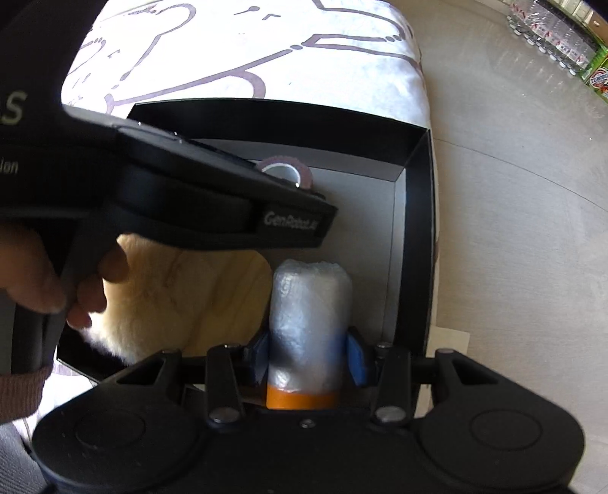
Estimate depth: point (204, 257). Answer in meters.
0.143 meters.
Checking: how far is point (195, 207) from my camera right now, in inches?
2.7 inches.
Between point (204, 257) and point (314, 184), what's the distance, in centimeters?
10.3 centimeters.
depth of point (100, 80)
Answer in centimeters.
25.0 centimeters.
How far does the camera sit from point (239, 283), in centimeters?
16.0 centimeters.
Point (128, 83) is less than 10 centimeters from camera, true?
Nope.
